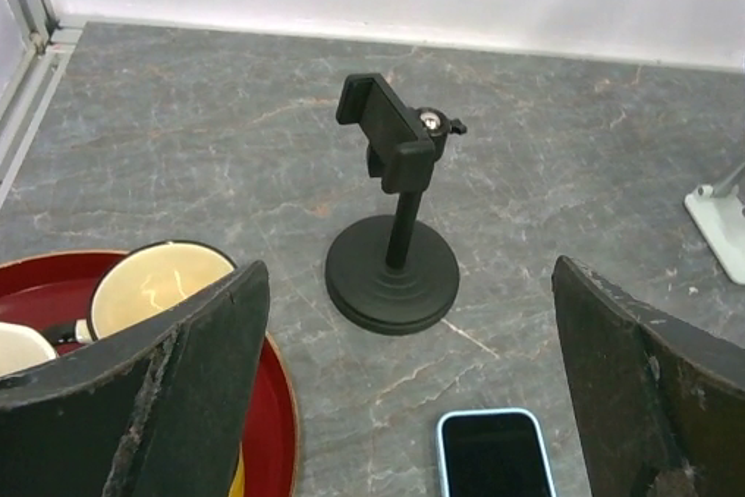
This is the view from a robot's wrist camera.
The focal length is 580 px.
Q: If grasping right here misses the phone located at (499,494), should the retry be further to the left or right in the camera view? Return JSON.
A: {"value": "right"}
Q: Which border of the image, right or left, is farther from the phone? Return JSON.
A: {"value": "left"}
